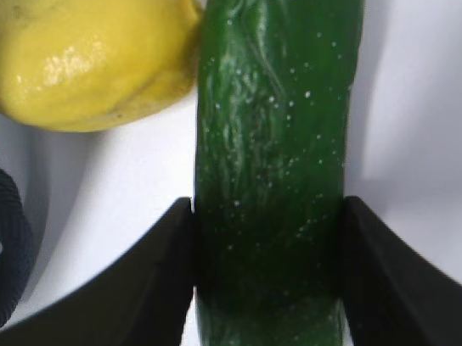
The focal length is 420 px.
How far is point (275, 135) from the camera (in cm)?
9.8
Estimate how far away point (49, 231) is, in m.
0.181
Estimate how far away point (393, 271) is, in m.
0.080
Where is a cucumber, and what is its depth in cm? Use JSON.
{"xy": [273, 120], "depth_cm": 9.8}
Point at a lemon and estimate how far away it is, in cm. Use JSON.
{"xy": [92, 40], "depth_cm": 11.1}
